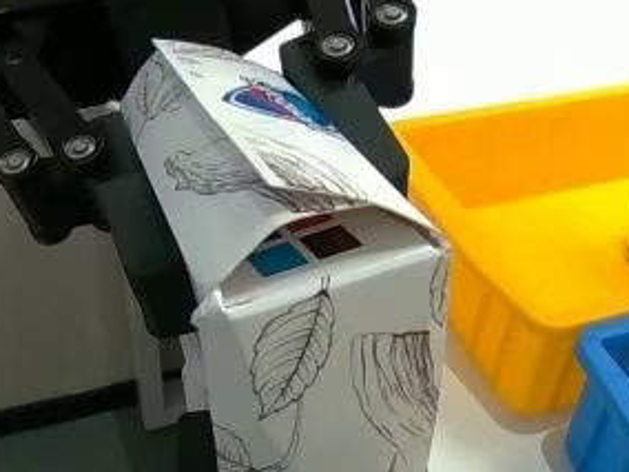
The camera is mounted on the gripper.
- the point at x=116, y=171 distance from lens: 13.7 centimetres
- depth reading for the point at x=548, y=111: 54.1 centimetres
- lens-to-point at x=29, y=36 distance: 14.7 centimetres
